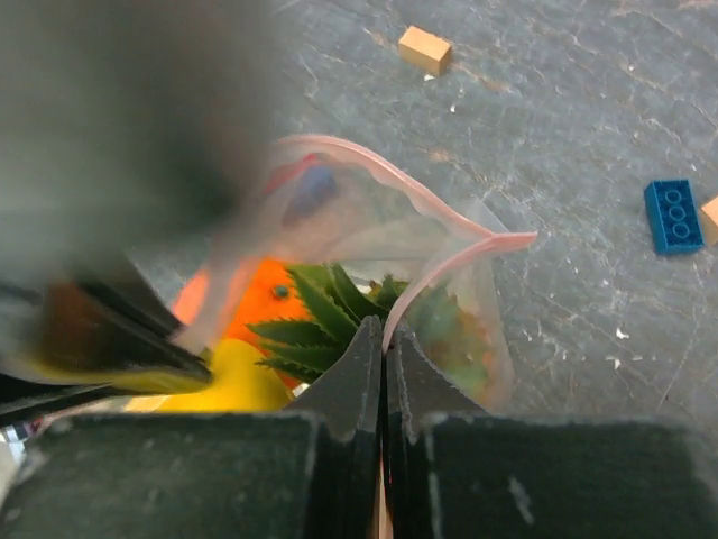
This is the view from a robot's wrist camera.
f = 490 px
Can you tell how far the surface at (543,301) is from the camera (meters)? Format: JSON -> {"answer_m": 0.409}
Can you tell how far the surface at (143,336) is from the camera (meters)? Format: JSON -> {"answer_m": 0.125}
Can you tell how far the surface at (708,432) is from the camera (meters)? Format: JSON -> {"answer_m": 0.356}
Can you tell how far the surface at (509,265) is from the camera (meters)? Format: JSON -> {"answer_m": 0.424}
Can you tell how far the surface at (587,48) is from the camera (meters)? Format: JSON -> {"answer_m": 0.487}
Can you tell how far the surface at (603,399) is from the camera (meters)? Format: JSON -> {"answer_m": 0.376}
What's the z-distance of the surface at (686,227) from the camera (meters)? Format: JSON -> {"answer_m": 0.389}
